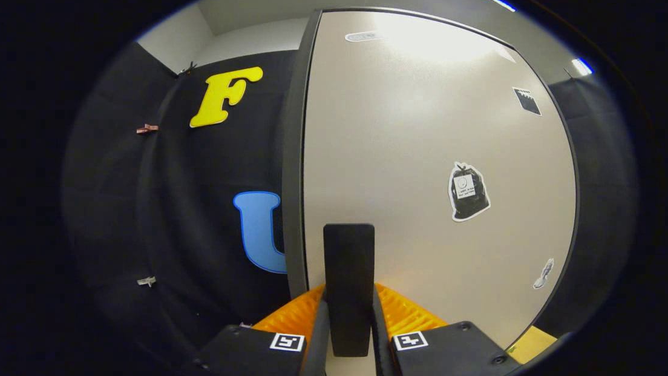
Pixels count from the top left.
What's the camera depth reading for the black bag @ x=468, y=191? Reply in plain English. The depth is 12.8 centimeters.
Please report the distance between the lens and the black upright handle @ x=348, y=277. Reply in plain English. Depth: 9.5 centimeters.
I'd like to know the distance between the shoe cabinet door @ x=431, y=155 and the black bag @ x=468, y=191. Reply in plain English. 4.4 centimeters or so.
What depth does the camera see point x=418, y=195 at? Reply in plain English. That's 13.0 centimeters.
how far is it the black upright handle @ x=348, y=277 to point x=219, y=269
Reply in plain English. The distance is about 69.4 centimeters.
I want the one farther from the camera, point x=451, y=124 or point x=219, y=269. Reply in plain English. Point x=219, y=269 is farther.
